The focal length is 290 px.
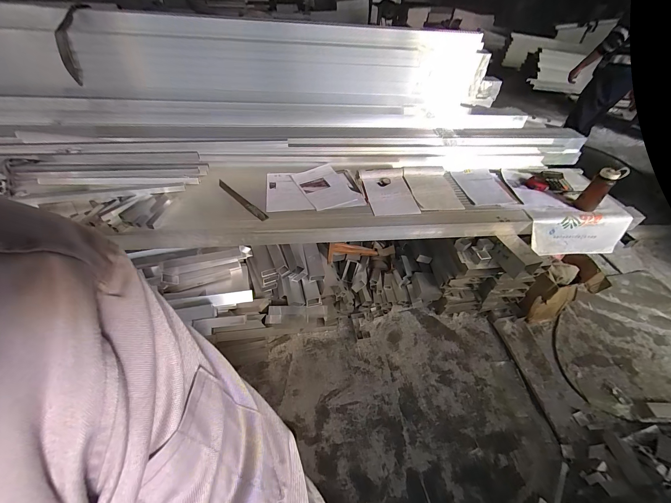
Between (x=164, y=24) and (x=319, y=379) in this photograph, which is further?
(x=164, y=24)

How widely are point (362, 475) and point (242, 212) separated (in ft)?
3.736

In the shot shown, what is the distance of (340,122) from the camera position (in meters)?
1.818

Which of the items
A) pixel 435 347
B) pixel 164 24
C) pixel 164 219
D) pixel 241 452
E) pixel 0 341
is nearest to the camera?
pixel 0 341

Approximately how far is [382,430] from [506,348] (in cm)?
74.8

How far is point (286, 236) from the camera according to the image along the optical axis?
1.114 metres

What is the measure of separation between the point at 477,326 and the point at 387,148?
1041 millimetres

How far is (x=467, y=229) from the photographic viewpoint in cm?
120.0

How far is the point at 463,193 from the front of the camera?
4.225 ft

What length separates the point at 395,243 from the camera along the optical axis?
5.108ft

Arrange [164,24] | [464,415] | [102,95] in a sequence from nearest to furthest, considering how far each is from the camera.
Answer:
[464,415] → [164,24] → [102,95]

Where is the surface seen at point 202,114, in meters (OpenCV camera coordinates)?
(-0.771, -0.798, 1.658)

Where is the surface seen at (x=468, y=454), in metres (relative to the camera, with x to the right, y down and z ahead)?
(0.543, 0.832, 1.168)

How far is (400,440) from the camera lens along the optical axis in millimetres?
1181

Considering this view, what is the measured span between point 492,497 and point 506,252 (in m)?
0.952

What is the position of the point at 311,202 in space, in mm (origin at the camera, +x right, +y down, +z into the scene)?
(-100, -210, 1217)

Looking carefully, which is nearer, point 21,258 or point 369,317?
point 21,258

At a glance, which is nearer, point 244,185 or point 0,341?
point 0,341

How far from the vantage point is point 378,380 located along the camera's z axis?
1.329m

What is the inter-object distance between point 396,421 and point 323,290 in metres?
0.667

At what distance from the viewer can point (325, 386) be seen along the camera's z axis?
1.306m

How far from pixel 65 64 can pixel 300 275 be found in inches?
84.43

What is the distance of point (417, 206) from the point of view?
3.953 ft
